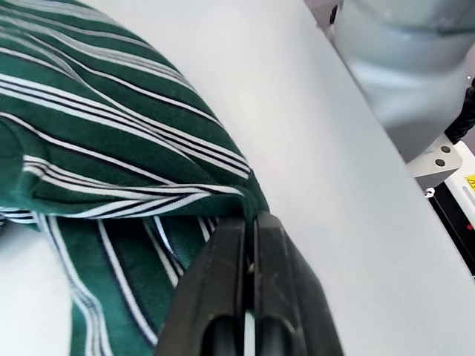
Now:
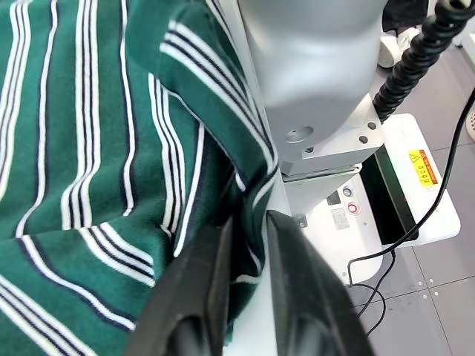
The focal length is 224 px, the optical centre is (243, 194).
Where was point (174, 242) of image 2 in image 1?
moved
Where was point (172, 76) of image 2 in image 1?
moved
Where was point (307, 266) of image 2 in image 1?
on the gripper
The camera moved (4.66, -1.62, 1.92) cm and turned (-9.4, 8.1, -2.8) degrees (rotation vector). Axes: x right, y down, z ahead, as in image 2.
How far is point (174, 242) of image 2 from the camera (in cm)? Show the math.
In image 1: it moved, so can't triangulate
Estimated depth: about 9.0 cm
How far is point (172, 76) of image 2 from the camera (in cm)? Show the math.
In image 1: it moved, so can't triangulate
Estimated depth: about 8.3 cm
